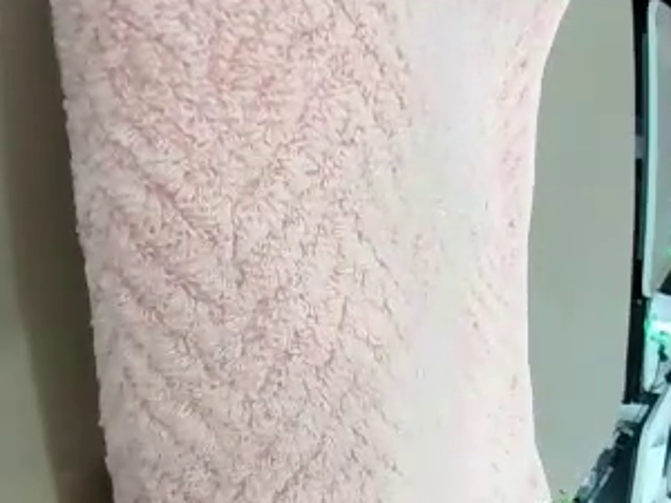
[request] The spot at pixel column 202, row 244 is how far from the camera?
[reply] 14.1 centimeters
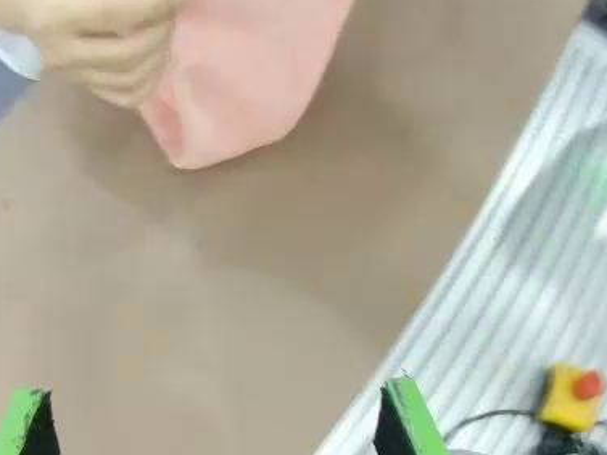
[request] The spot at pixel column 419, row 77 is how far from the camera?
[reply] 75.9 centimeters
